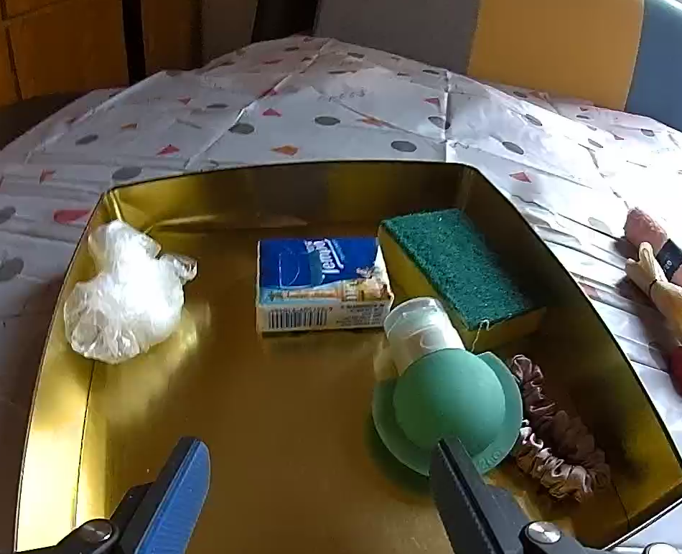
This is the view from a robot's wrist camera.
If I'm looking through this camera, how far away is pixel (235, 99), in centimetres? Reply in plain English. Pixel (235, 99) lies at roughly 54.8 cm from the camera.
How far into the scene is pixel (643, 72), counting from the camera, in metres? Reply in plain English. Pixel (643, 72) appears at a camera distance of 0.752 m.
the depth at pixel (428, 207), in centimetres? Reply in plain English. Relative to the camera, pixel (428, 207) sits at a depth of 33.9 cm.
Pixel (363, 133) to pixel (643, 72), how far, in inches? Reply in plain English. The straight-line distance between pixel (363, 133) and pixel (643, 72) is 31.0 in.
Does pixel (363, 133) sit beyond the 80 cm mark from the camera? no
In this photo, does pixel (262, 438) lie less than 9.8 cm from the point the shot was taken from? no
